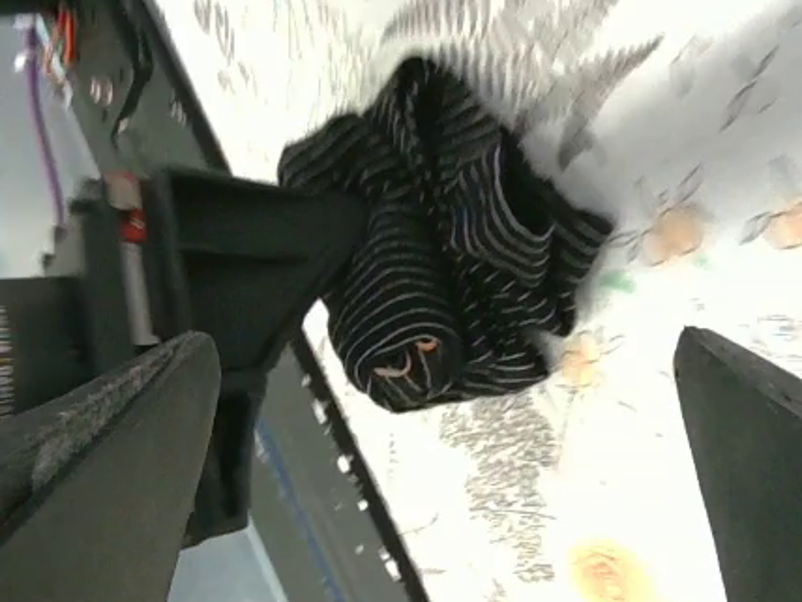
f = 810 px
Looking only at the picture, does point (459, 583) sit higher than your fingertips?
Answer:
no
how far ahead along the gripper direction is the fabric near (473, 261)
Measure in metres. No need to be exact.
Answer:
0.08 m
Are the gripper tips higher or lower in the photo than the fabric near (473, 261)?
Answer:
lower
